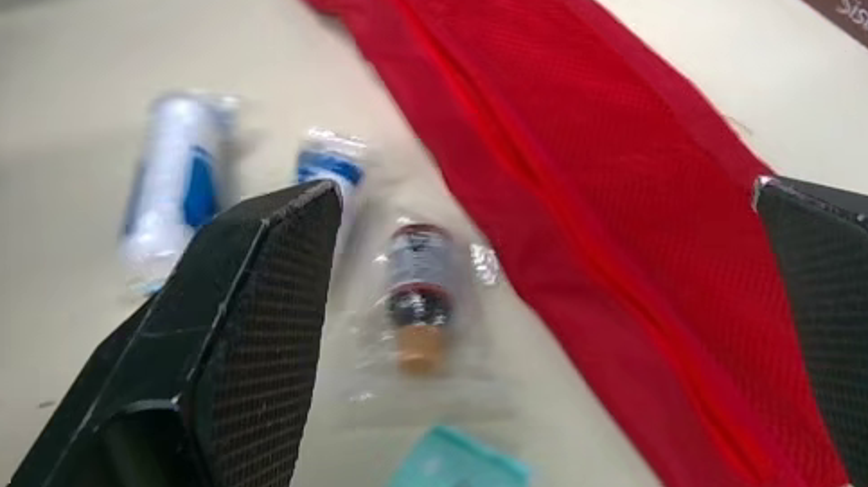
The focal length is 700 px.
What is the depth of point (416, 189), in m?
0.345
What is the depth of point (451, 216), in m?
0.336
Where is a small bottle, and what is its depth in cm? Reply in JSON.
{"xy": [421, 257], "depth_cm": 29.9}
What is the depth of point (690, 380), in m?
0.294
